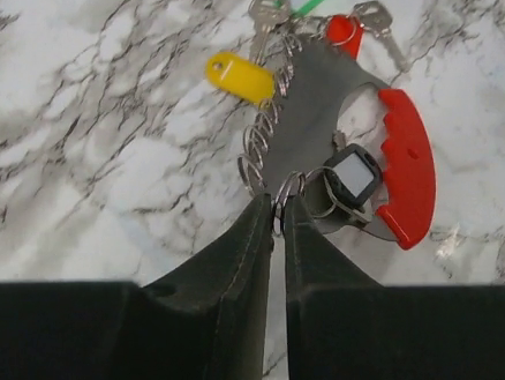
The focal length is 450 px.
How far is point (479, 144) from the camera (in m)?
0.268
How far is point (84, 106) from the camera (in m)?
0.238
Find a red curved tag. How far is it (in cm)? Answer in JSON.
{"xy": [408, 176], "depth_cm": 20.0}
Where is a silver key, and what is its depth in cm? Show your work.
Position in the image: (372, 14)
Opposite edges: (363, 2), (406, 59)
Size in pixels = sqrt((406 - 363)^2 + (59 - 2)^2) = 71 px
Physical size ≈ 4.7 cm
Distance from the camera = focal length * physical size / size in pixels = 450 * 4.7 / 71 = 29.8 cm
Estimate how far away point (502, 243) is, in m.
0.246
